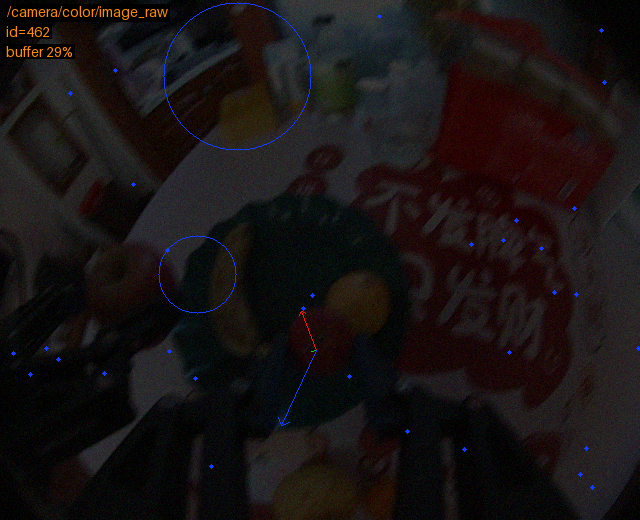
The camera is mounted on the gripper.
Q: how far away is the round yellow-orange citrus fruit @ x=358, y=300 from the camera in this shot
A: 18.3 centimetres
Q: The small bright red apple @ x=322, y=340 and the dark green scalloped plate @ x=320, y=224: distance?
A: 17.1 centimetres
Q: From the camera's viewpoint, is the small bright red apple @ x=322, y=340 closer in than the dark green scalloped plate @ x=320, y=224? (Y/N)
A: Y
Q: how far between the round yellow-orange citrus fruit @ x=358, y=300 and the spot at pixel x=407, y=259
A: 9.6 centimetres
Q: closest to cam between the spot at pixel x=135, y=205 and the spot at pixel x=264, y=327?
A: The spot at pixel x=264, y=327
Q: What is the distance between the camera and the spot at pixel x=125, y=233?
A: 97.4 centimetres
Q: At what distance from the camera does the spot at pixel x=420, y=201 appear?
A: 27.4 centimetres
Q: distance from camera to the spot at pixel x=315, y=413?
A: 17.8 centimetres
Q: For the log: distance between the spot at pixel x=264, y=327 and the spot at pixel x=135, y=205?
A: 138.7 centimetres
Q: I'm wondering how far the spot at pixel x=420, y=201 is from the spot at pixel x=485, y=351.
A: 18.9 centimetres
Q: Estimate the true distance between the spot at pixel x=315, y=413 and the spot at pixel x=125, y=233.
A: 134.5 centimetres
